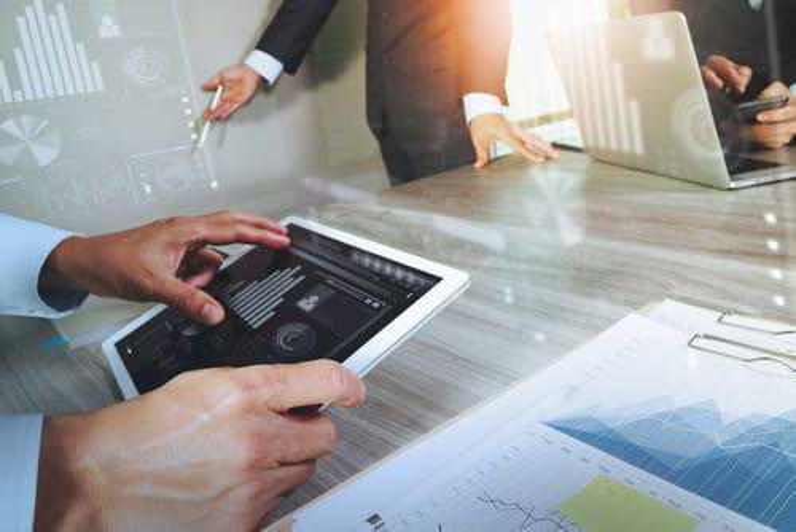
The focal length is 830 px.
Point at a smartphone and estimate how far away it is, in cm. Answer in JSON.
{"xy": [760, 107], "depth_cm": 143.3}
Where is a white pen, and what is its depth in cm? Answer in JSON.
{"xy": [207, 123], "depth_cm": 147.8}
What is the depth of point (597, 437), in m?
0.783
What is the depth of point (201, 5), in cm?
143.2
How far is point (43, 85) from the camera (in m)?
1.274
